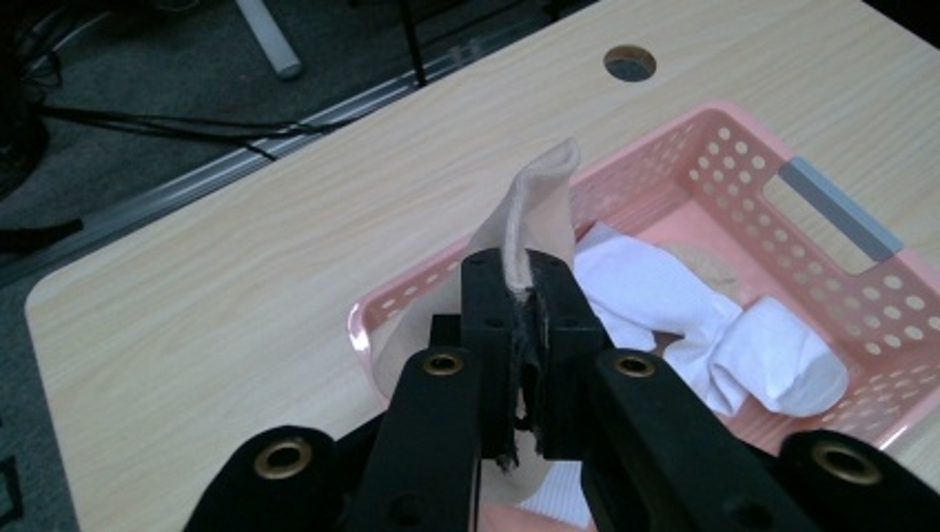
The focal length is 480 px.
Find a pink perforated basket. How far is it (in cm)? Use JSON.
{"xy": [677, 189], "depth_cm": 39.1}
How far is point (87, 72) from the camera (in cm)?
139.5
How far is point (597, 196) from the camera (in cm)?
33.5
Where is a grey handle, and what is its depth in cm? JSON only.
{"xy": [870, 236], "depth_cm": 28.4}
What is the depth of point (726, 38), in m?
0.473
